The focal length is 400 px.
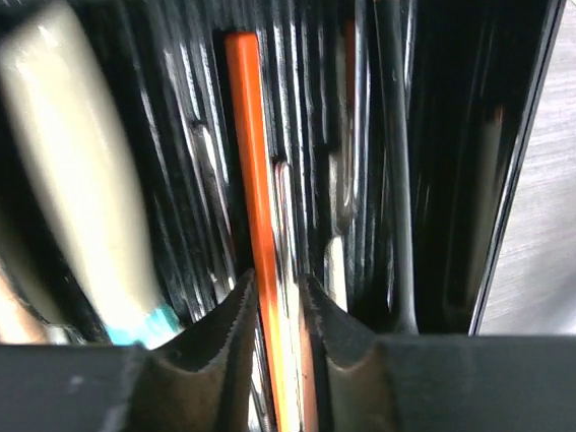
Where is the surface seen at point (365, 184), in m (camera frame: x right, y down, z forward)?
(0.028, -0.011, 0.144)

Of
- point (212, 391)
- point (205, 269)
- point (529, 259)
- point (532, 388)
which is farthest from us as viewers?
point (529, 259)

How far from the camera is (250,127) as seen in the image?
114 mm

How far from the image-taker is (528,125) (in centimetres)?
10.7

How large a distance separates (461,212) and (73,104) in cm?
12.0

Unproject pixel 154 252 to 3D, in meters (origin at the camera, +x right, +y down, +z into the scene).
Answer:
(-0.043, 0.012, 0.128)

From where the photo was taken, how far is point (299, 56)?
4.58 inches

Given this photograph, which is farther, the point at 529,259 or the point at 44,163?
the point at 529,259

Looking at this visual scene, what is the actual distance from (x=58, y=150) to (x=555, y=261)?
27.1cm

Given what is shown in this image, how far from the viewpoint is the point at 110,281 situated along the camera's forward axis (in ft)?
0.363

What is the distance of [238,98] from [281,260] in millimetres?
60

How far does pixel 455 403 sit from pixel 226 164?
0.338 feet

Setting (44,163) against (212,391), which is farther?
(44,163)

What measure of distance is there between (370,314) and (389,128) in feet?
0.286

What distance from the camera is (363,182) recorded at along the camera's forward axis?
0.143m

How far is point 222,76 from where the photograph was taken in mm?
111

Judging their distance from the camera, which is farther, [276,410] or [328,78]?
[276,410]

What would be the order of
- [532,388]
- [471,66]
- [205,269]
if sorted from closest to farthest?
[532,388] → [471,66] → [205,269]

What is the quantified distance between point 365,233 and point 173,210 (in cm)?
7.4

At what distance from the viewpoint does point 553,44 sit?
0.097 meters

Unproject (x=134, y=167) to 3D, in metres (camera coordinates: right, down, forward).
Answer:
(-0.041, -0.013, 0.106)

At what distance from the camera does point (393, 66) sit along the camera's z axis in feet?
0.400

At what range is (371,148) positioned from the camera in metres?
0.139
